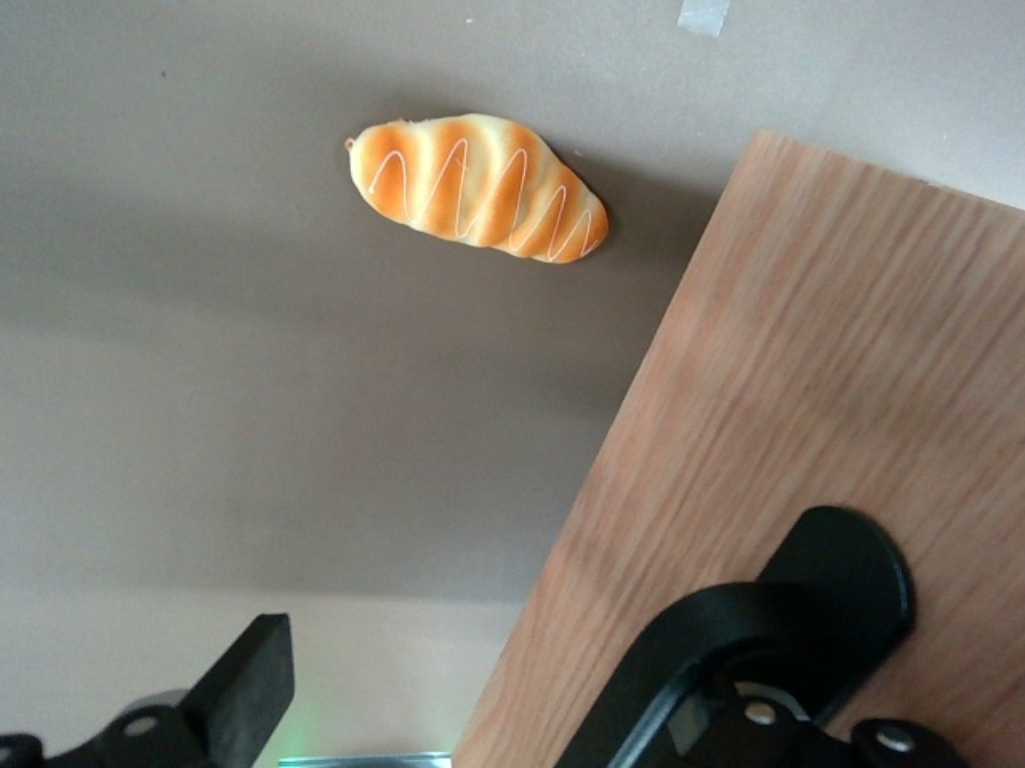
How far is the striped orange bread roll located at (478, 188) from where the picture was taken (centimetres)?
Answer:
Looks like 28.7 cm.
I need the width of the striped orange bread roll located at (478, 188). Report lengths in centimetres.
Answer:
roughly 6.1 cm
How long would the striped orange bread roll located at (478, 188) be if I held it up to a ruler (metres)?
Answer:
About 0.132 m.
